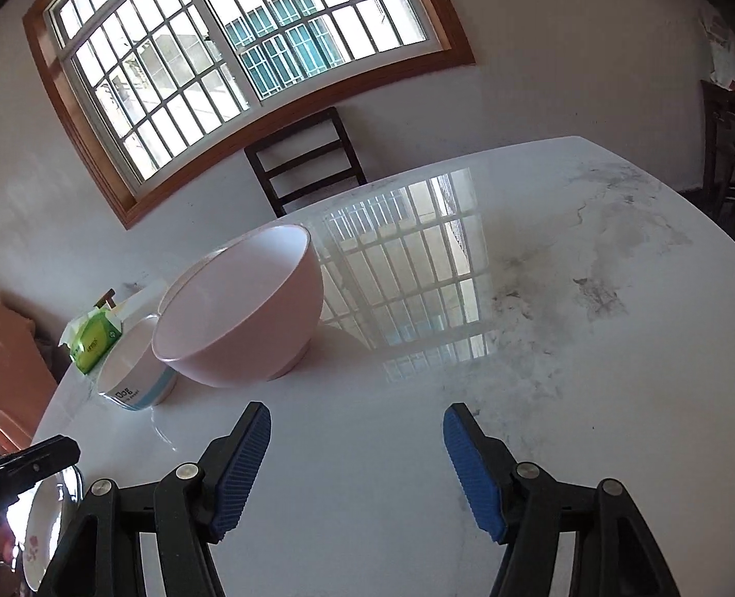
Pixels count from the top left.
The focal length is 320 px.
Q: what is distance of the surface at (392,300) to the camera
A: Roughly 266mm from the viewpoint.
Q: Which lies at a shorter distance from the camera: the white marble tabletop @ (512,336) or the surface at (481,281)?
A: The white marble tabletop @ (512,336), by the look of it.
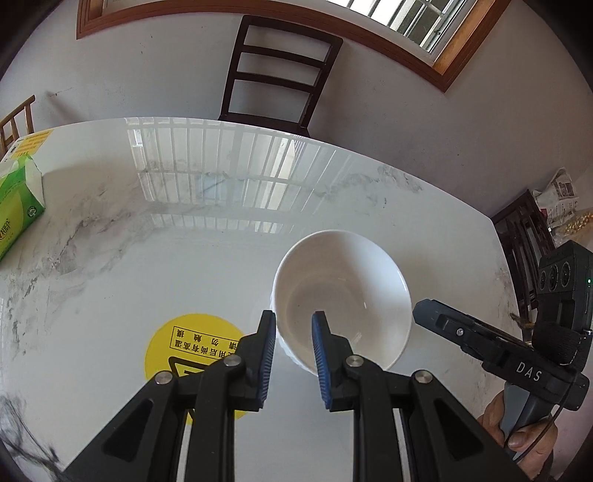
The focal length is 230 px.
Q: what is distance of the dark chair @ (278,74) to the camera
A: Roughly 625mm from the viewpoint.
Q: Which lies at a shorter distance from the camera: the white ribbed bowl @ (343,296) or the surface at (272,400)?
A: The surface at (272,400), by the look of it.
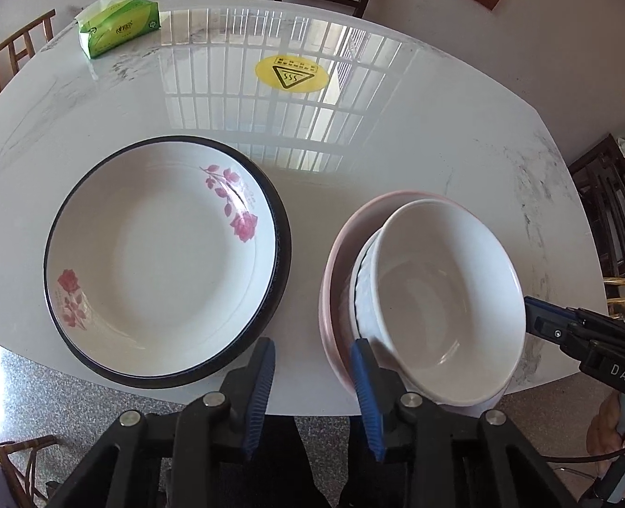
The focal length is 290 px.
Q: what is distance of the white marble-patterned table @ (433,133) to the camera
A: Roughly 340mm from the viewpoint.
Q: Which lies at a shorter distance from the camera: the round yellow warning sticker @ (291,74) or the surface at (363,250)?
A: The surface at (363,250), by the look of it.
